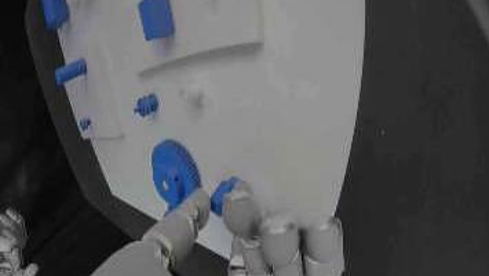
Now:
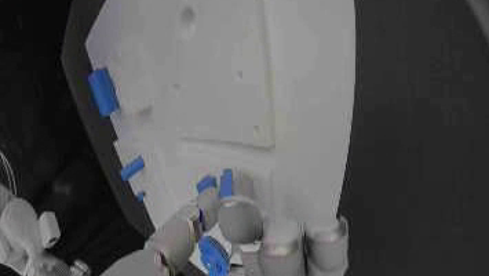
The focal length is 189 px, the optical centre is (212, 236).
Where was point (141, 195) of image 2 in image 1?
[84, 122]
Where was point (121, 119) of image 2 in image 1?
[71, 33]
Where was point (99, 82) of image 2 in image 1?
out of view
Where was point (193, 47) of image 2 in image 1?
out of view
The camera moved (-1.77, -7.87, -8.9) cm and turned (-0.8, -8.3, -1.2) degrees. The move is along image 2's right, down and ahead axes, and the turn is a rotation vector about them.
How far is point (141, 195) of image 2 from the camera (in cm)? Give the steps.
In image 1: (84, 122)
Lens distortion: too large to triangulate
Depth ~ 33.0 cm
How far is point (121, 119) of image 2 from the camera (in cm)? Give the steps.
In image 1: (71, 33)
Lens distortion: too large to triangulate
Depth ~ 27.3 cm
